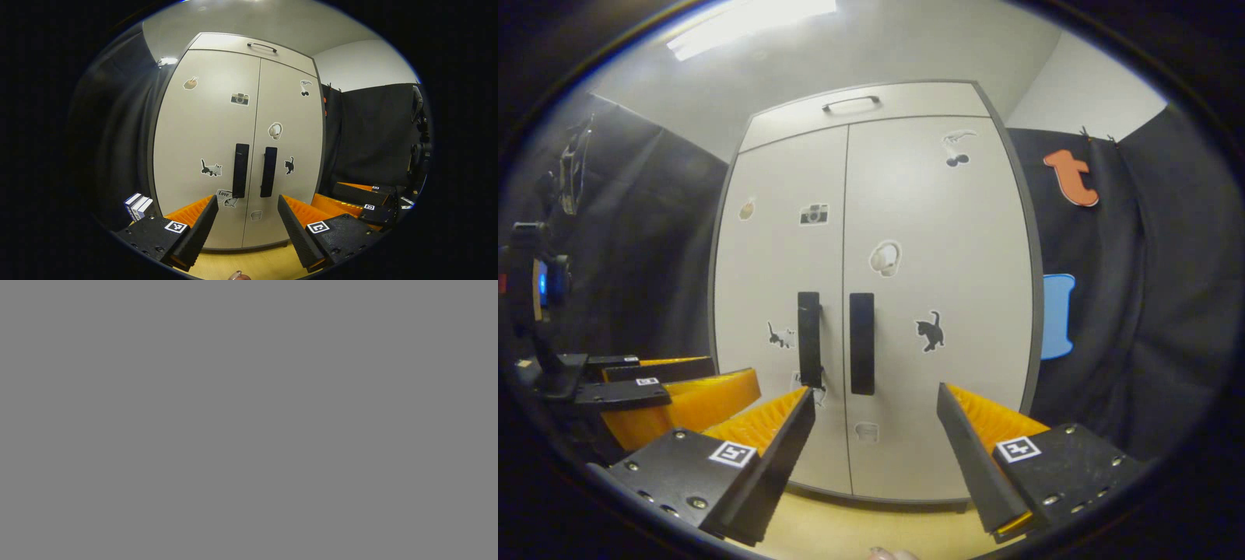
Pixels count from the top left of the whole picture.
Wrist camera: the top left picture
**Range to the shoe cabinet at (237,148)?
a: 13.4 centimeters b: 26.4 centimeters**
b

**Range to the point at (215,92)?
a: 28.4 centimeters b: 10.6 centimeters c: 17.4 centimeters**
a

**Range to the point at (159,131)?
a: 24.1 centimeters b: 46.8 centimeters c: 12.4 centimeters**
a

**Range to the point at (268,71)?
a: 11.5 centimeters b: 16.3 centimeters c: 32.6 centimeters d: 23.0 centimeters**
c

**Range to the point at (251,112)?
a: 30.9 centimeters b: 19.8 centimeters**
a

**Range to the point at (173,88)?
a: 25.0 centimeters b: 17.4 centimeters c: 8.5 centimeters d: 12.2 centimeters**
a

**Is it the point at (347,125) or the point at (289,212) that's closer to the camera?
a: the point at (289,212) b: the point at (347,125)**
a

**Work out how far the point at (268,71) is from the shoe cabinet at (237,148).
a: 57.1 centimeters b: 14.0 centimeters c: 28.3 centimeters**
c

